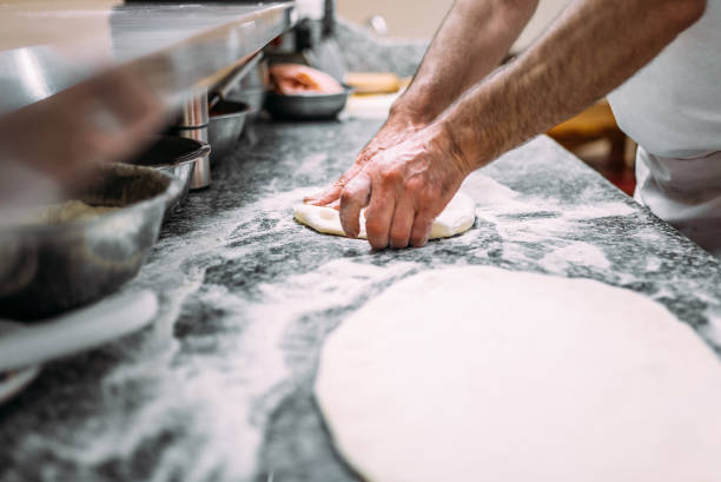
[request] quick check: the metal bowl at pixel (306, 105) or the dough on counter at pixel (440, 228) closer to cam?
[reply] The dough on counter
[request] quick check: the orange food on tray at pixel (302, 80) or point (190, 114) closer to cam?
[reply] Point (190, 114)
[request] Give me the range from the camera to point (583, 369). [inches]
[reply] 30.5 in
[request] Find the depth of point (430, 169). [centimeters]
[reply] 95.2 cm
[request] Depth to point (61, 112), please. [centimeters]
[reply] 64.0 cm
